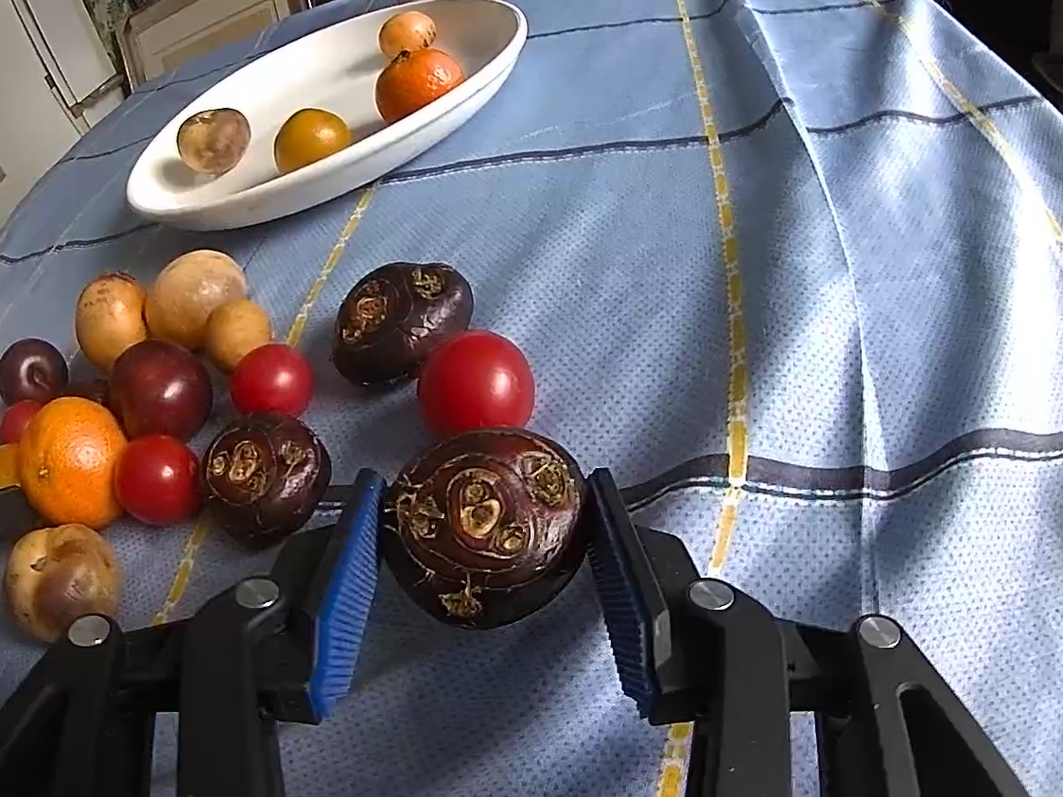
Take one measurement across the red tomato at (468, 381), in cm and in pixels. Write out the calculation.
Physical span ~ 3.0 cm
Edge pixels: (418, 388), (531, 373)
Span in the image = sqrt((531 - 418)**2 + (388 - 373)**2) = 114 px
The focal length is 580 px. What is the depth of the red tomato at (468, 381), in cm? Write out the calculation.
Depth = focal length * physical span / span in the image = 580 * 3.0 / 114 = 15.3 cm
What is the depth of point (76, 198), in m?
0.439
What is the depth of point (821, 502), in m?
0.120
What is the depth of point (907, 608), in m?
0.091
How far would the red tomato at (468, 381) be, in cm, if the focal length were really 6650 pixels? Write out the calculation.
Depth = focal length * physical span / span in the image = 6650 * 3.0 / 114 = 175.0 cm
